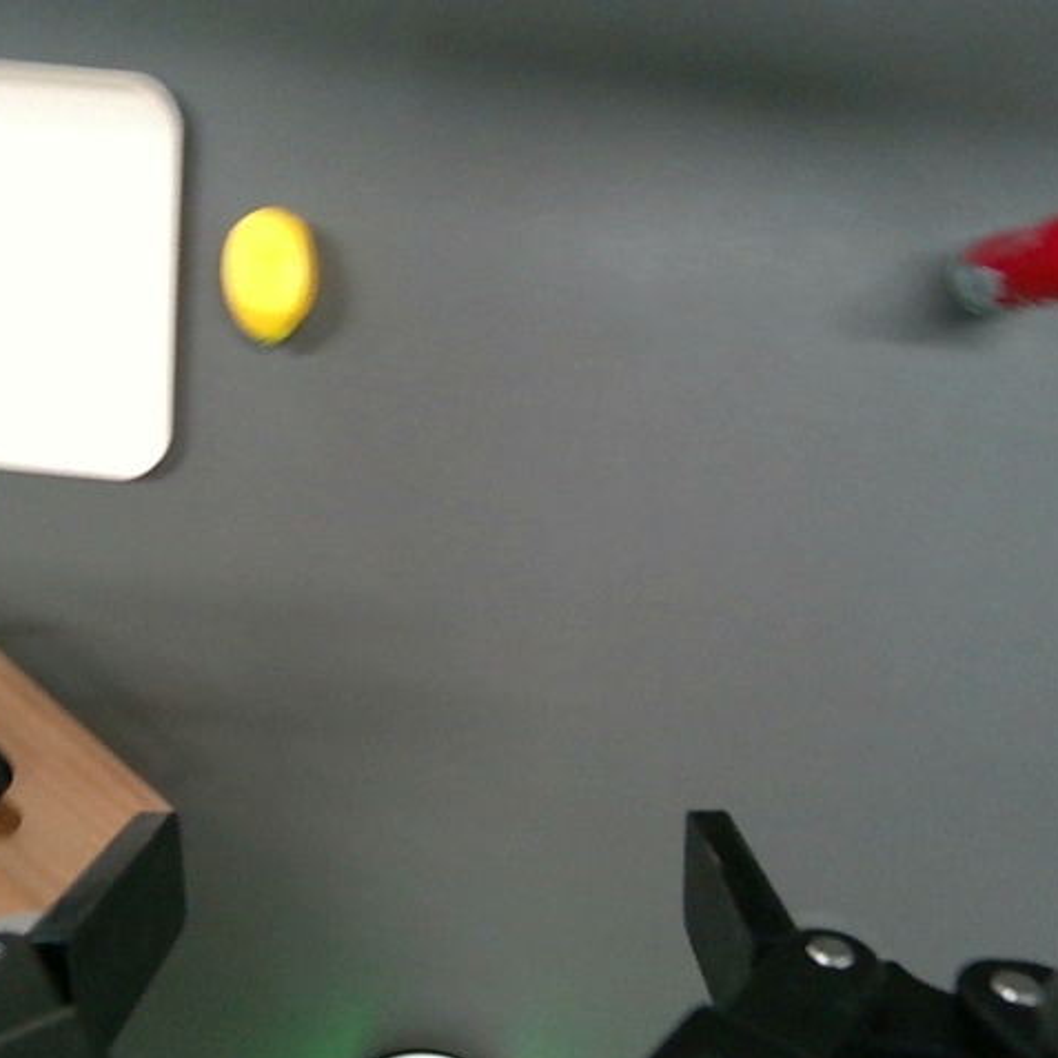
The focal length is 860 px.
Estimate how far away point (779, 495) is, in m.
0.609
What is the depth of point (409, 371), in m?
0.601
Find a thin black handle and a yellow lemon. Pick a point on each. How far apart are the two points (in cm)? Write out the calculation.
Thin black handle: pixel (3, 775), depth ~ 53.0 cm
Yellow lemon: pixel (269, 253), depth ~ 55.0 cm
Difference in the image plane ~ 36.9 cm
Depth difference = 55.0 - 53.0 = 2.0 cm
Distance = sqrt(difference in the image plane**2 + depth difference**2) = sqrt(36.9**2 + 2.0**2) = 37.0 cm
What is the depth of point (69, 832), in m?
0.574
